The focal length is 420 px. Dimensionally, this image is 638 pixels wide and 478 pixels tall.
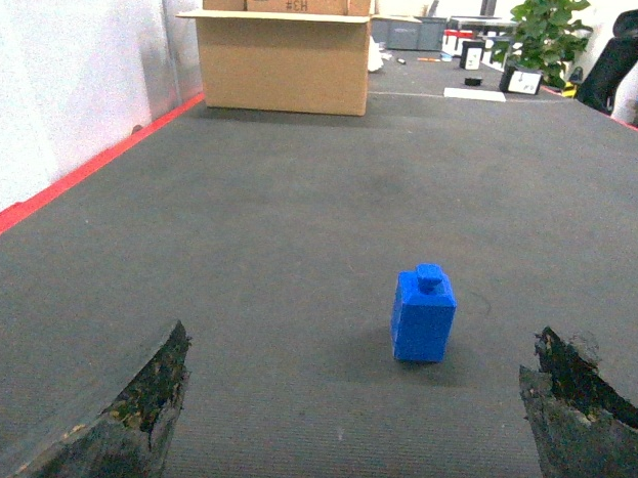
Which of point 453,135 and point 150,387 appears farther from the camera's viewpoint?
point 453,135

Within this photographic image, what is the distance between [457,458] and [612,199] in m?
0.63

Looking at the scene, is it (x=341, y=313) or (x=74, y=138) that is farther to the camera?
(x=74, y=138)

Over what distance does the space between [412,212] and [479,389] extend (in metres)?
0.34

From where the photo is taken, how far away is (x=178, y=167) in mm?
802

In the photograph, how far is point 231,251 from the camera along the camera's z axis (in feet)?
1.78

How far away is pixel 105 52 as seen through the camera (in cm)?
87.0

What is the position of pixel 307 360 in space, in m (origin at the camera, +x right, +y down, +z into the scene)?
(-0.010, 0.113, 0.381)

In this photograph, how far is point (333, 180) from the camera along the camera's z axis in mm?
758

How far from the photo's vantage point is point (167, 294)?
464mm

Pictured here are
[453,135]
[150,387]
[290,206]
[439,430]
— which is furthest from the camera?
[453,135]

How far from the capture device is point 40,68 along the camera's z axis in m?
0.70

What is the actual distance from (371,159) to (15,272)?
628 millimetres

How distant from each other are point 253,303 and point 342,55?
845mm

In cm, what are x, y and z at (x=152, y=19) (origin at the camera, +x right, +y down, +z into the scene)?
(-41.8, -55.1, 105.9)

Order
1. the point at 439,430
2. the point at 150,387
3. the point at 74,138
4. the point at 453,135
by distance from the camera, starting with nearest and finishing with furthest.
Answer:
the point at 150,387, the point at 439,430, the point at 74,138, the point at 453,135

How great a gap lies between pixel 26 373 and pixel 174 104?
997mm

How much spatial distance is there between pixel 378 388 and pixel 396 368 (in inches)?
1.12

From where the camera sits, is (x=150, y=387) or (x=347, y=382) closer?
(x=150, y=387)

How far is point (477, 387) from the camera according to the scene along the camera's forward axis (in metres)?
0.36

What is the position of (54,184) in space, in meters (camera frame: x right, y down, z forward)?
(-0.464, -0.095, 0.740)

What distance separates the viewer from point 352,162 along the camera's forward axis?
842mm

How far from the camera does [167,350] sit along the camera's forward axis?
0.09 metres
